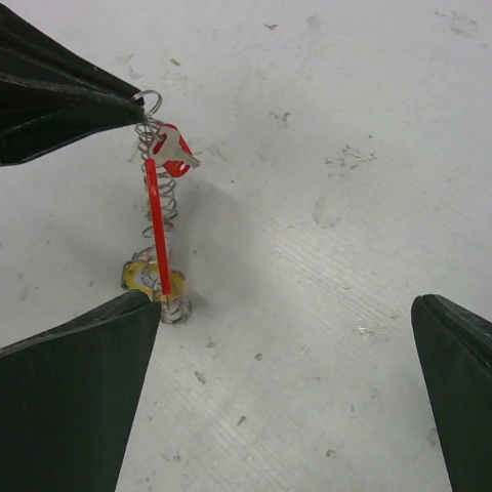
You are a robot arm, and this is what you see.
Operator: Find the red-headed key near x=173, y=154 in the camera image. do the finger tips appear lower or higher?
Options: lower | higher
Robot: lower
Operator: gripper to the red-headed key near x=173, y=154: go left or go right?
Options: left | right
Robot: left
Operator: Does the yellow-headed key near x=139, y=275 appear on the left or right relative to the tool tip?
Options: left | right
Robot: left
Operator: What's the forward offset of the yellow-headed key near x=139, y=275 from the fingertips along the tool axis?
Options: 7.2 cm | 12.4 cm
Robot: 12.4 cm
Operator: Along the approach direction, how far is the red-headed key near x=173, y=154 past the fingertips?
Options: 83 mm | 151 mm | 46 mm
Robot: 151 mm
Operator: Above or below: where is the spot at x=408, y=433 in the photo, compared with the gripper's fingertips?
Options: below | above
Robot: below
